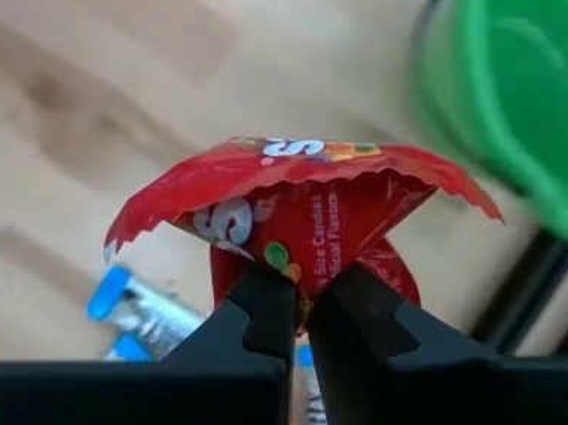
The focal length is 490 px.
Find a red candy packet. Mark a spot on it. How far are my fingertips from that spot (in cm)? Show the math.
Where the fingertips would meet: pixel (310, 263), depth ≈ 10.9 cm
Red candy packet: pixel (293, 204), depth ≈ 9.2 cm
Ahead = object depth - fingertip depth = 9.2 - 10.9 = -1.7 cm
Right of the fingertips ≈ -0.5 cm
Down from the fingertips ≈ -1.4 cm
Total distance = sqrt(ahead^2 + right^2 + down^2) = sqrt((-1.7)^2 + (-0.5)^2 + (-1.4)^2) = 2.3 cm
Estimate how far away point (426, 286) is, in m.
0.31
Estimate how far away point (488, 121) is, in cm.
16.9
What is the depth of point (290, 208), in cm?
9.2
